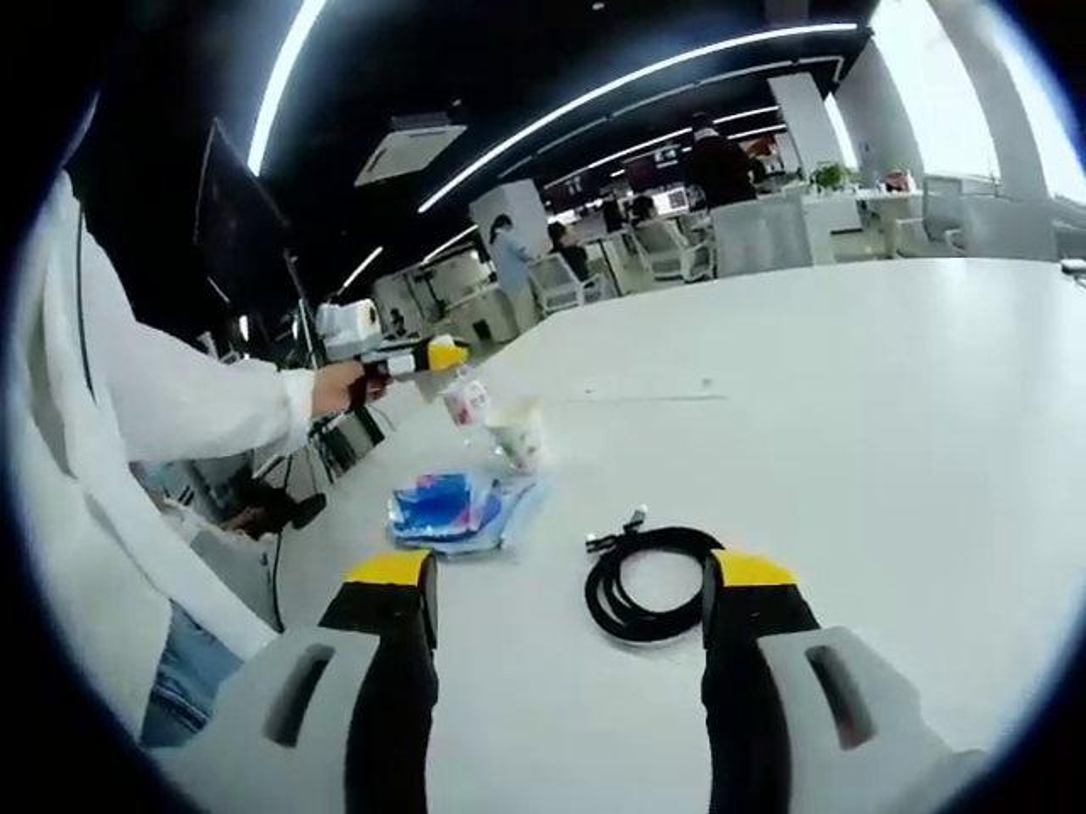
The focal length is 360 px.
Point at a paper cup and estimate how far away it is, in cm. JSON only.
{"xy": [515, 424], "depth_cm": 40.9}
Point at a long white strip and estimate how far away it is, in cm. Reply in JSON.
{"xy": [555, 114], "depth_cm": 339.0}
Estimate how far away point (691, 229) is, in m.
2.821
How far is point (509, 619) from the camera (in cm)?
25.6
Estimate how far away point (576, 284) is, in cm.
304.4
